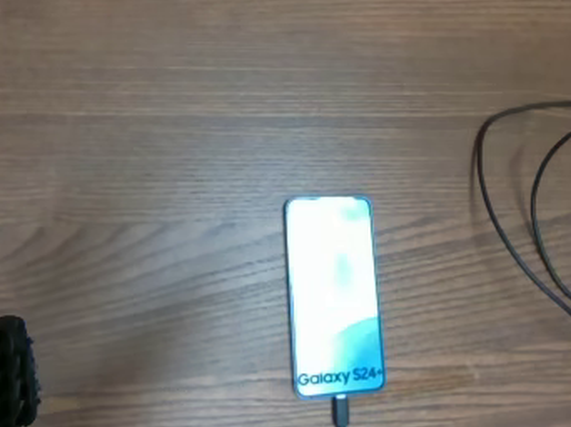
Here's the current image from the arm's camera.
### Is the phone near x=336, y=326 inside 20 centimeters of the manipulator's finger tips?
no

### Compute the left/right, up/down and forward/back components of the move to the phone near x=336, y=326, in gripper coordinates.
3.3 centimeters to the right, 24.7 centimeters down, 26.4 centimeters forward

